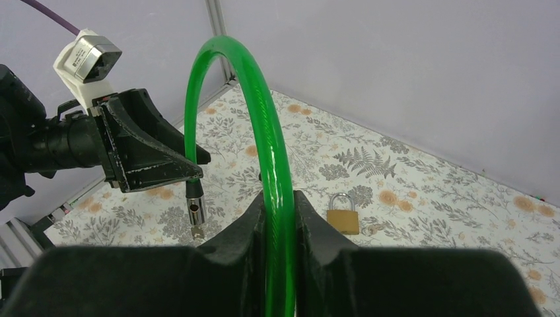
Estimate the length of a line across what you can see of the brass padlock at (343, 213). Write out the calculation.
Real size ≈ 6.5 cm
Edge pixels: (327, 213), (357, 213)
Apparent size = 357 - 327 = 30 px
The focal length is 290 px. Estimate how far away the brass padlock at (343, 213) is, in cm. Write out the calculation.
Distance = focal length * real size / apparent size = 290 * 6.5 / 30 = 62.8 cm
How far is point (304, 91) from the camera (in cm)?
87.5
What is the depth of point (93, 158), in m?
0.31
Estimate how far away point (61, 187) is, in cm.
72.5
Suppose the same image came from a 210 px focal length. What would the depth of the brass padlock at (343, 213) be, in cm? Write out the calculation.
Distance = focal length * real size / apparent size = 210 * 6.5 / 30 = 45.5 cm
